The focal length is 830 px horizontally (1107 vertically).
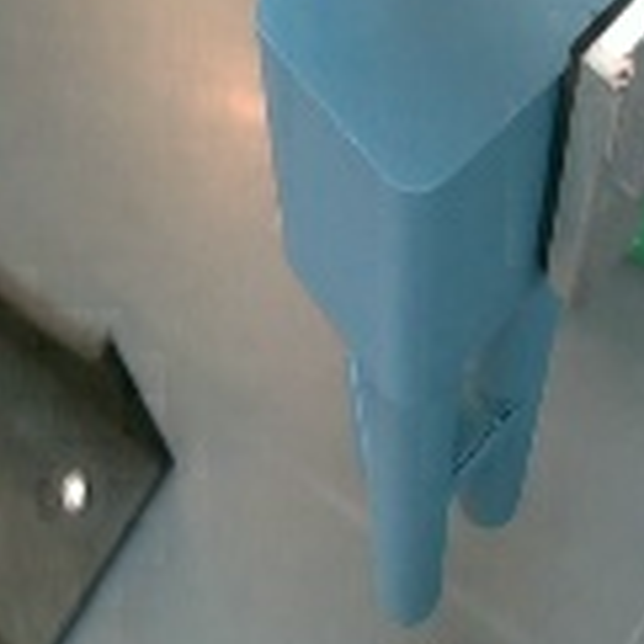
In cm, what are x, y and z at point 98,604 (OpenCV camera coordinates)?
(-8.4, 8.1, 33.1)

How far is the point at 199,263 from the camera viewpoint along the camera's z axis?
391 millimetres

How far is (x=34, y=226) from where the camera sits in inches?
16.40

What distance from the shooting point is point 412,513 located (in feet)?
0.584

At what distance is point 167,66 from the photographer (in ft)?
1.470

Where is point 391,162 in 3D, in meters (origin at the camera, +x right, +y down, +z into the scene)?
(0.009, -0.015, 0.102)

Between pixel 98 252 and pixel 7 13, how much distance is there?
15.5cm

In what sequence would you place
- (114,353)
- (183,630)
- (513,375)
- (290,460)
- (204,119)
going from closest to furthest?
1. (513,375)
2. (114,353)
3. (183,630)
4. (290,460)
5. (204,119)

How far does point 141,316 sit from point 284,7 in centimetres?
28.4

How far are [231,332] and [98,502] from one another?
77mm

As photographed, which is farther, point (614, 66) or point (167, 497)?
point (167, 497)

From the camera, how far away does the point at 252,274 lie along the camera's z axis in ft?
1.259

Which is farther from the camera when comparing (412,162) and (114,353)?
(114,353)

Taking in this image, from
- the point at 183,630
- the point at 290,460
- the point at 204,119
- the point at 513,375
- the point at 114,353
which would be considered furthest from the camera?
the point at 204,119

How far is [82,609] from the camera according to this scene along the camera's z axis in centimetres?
33.0

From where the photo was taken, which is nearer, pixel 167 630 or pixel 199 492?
pixel 167 630

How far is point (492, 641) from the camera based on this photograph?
0.983 ft

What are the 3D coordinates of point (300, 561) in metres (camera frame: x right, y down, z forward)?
(-0.007, 0.068, 0.324)

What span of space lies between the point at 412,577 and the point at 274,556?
0.430 feet

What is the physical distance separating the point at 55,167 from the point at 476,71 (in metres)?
0.360

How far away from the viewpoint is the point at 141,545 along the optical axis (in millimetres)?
338

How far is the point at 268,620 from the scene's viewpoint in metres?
0.317

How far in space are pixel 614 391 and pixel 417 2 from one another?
0.820 feet
